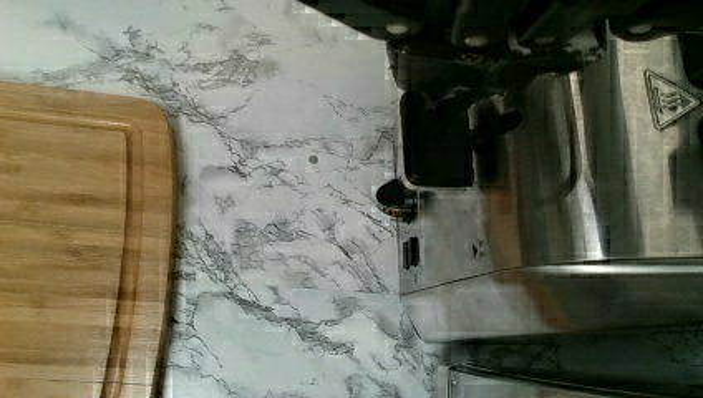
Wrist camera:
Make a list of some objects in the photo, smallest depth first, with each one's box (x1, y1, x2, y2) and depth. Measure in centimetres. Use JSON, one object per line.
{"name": "stainless steel toaster", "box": [396, 36, 703, 342], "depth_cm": 16.8}
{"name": "wooden cutting board", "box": [0, 83, 174, 398], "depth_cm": 30.1}

